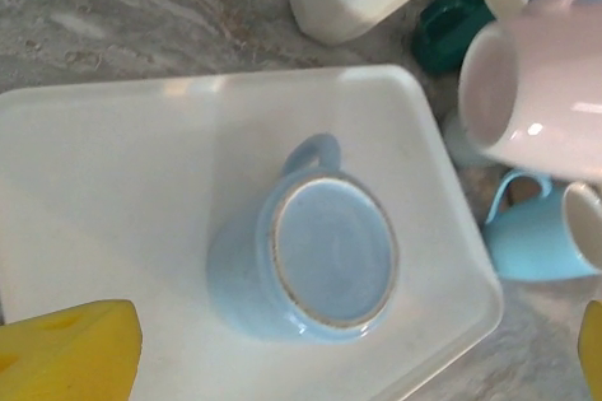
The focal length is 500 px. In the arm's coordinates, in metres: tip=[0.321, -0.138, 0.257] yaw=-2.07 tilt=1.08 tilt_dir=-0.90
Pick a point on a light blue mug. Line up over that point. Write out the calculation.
Light blue mug: pixel (302, 265)
Spot straight below the gripper: (94, 381)
Offset right in the picture ≈ 0.077 m
Offset up in the picture ≈ 0.058 m
Picture right, in the arm's axes = (cos(yaw), sin(yaw)) = (cos(-2.07), sin(-2.07)) = (-0.479, -0.878)
Picture up, in the arm's axes = (-sin(yaw), cos(yaw)) = (0.878, -0.479)
Move = offset right × picture right + offset up × picture up = 0.077 × (-0.479, -0.878) + 0.058 × (0.878, -0.479) = (0.014, -0.095) m
Target = tip + move = (0.321, -0.138) + (0.014, -0.095) = (0.335, -0.233) m
Length of the move = √(0.014² + (-0.095)²) = 0.096 m
Lined up before the move (within 0.02 m)? 0.096 ≥ 0.02, so no
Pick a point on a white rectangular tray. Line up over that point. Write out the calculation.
White rectangular tray: pixel (107, 182)
Spot straight below the gripper: (94, 381)
Offset right in the picture ≈ -0.019 m (measured parallel to the ground, though from here the point appears right of the landing spot)
Offset up in the picture ≈ 0.110 m
Picture right, in the arm's axes = (cos(yaw), sin(yaw)) = (cos(-2.07), sin(-2.07)) = (-0.479, -0.878)
Picture up, in the arm's axes = (-sin(yaw), cos(yaw)) = (0.878, -0.479)
Move = offset right × picture right + offset up × picture up = -0.019 × (-0.479, -0.878) + 0.110 × (0.878, -0.479) = (0.106, -0.036) m
Target = tip + move = (0.321, -0.138) + (0.106, -0.036) = (0.427, -0.174) m
Length of the move = √(0.106² + (-0.036)²) = 0.112 m
Lined up before the move (within 0.02 m)? 0.112 ≥ 0.02, so no
